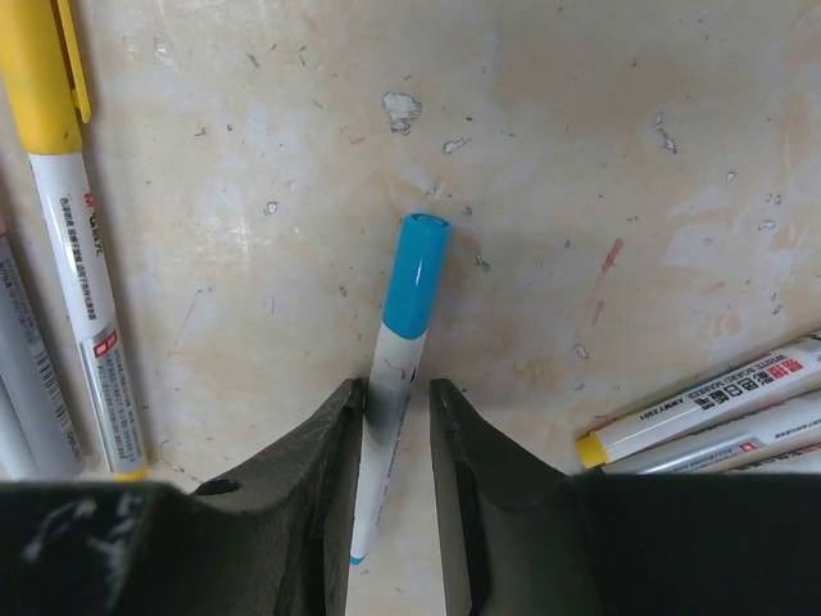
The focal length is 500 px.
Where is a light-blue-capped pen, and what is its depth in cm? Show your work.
Location: (394, 361)
Opposite edges: (368, 384), (409, 393)
Apparent size = sqrt((409 - 368)^2 + (393 - 384)^2) = 42 px
Real size ≈ 1.2 cm
Distance from the camera = focal length * real size / apparent size = 500 * 1.2 / 42 = 14.3 cm
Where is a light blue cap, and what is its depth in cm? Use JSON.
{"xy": [420, 272], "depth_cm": 12.4}
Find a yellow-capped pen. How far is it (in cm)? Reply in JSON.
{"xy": [77, 257], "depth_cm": 11.7}
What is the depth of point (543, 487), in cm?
6.9
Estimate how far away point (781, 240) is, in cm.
13.6
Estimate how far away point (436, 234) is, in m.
0.12
